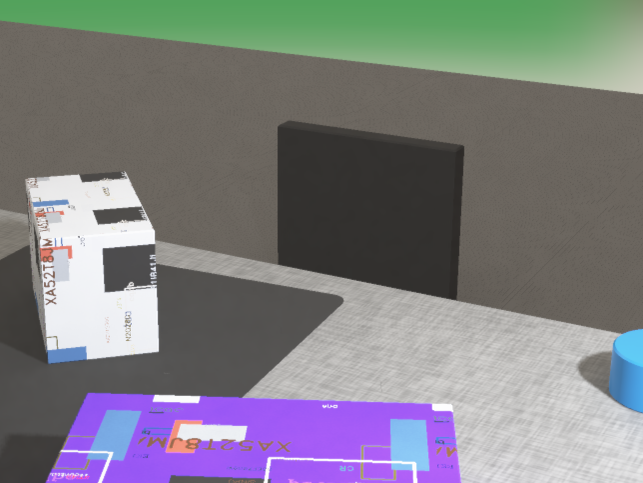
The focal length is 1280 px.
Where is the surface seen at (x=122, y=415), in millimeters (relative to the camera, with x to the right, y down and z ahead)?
(-89, 78, 571)

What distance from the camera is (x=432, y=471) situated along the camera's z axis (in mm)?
529

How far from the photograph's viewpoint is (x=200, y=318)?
2.538 feet

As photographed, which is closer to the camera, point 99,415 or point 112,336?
point 99,415

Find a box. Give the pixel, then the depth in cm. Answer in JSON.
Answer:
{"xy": [92, 267], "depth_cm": 69.9}

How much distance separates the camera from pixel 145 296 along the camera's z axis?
71.3cm

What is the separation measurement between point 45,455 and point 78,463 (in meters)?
0.09

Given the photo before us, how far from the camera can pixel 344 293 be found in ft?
2.68

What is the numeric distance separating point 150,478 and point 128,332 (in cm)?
20.6

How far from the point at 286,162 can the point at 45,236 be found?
2297 millimetres

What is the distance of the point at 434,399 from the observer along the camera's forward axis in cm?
67.9

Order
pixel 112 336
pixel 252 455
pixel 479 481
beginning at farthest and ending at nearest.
pixel 112 336 → pixel 479 481 → pixel 252 455

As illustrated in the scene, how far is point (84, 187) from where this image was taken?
0.77m

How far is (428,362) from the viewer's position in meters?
0.72

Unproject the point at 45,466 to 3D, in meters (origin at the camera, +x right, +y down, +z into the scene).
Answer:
(-0.132, 0.107, 0.606)

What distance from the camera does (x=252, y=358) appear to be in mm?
722

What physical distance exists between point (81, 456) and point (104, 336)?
18.3 centimetres
